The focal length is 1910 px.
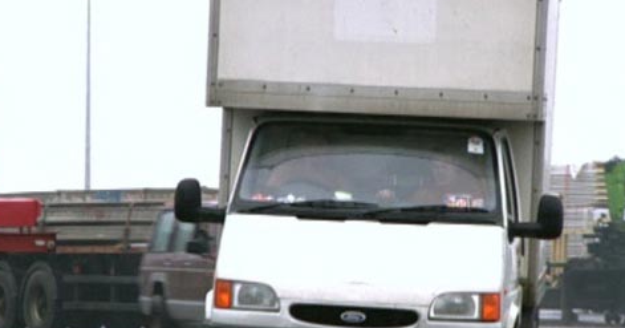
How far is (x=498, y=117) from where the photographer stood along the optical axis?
12.2 m

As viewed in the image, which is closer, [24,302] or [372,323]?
[372,323]

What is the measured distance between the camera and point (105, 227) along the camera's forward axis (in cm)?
2910

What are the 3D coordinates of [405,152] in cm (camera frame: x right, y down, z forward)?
(59, -8, 1219)

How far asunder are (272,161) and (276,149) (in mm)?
108

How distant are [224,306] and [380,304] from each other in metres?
0.92

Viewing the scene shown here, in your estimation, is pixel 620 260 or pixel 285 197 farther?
pixel 620 260

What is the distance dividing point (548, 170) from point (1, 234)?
716 centimetres

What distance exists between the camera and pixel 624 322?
39622mm

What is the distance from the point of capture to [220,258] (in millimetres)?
11281

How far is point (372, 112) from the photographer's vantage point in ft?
39.9

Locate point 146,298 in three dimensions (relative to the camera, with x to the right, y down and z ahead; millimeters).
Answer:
(-2036, 1645, 23347)

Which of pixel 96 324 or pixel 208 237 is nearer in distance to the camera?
pixel 208 237

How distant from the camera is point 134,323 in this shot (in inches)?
1161

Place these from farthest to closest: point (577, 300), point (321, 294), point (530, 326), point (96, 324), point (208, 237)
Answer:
point (577, 300), point (96, 324), point (208, 237), point (530, 326), point (321, 294)

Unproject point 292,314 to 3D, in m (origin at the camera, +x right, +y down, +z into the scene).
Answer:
(-0.12, 0.87, 11.09)

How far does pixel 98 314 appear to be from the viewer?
93.5 feet

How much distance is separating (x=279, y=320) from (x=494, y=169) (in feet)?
6.52

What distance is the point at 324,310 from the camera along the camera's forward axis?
11.1 metres

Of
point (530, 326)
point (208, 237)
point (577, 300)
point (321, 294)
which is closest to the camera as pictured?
point (321, 294)

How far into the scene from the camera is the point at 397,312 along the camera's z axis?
435 inches

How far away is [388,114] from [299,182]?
787 mm

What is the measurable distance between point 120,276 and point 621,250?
16462 millimetres
